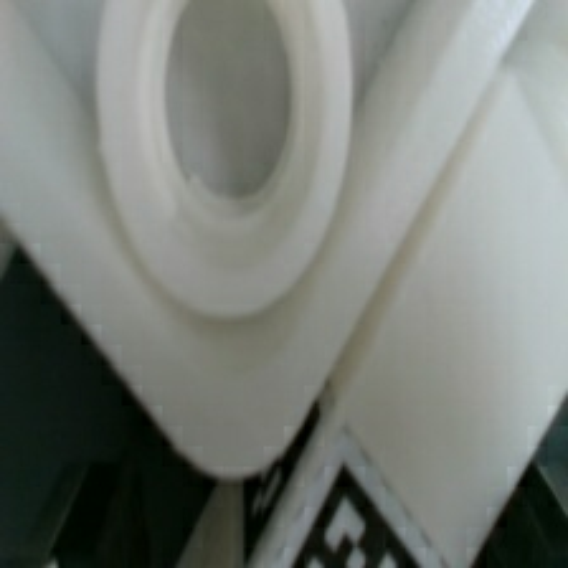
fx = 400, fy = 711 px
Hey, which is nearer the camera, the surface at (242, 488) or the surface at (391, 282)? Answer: the surface at (391, 282)
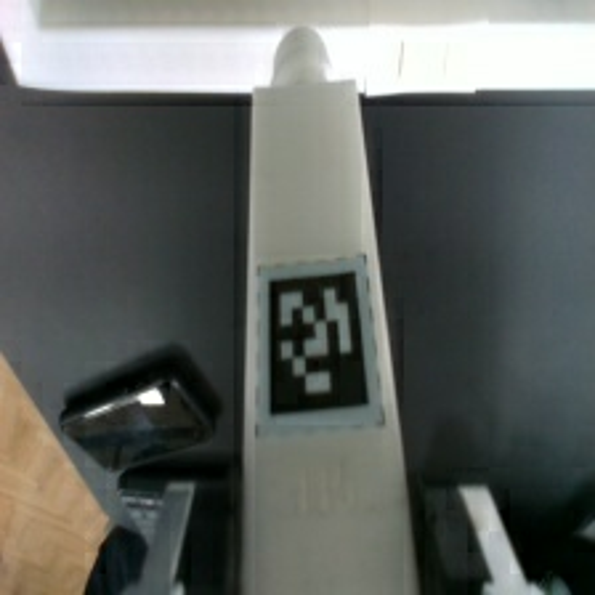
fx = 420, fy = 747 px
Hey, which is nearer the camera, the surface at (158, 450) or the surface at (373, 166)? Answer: the surface at (373, 166)
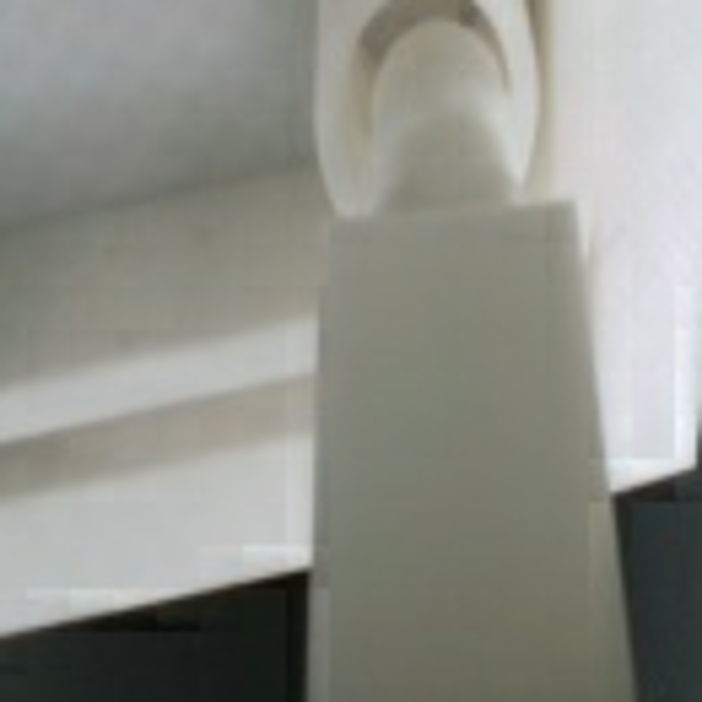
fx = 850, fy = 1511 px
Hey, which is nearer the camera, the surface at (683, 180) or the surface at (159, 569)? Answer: the surface at (683, 180)
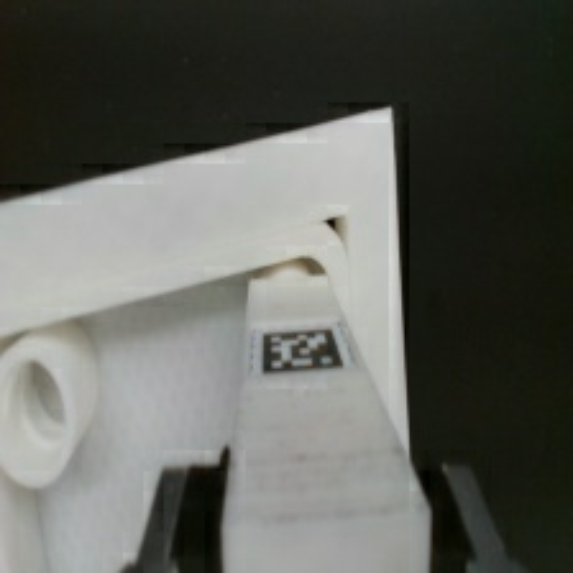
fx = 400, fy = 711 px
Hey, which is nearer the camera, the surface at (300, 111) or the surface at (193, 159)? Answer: the surface at (193, 159)
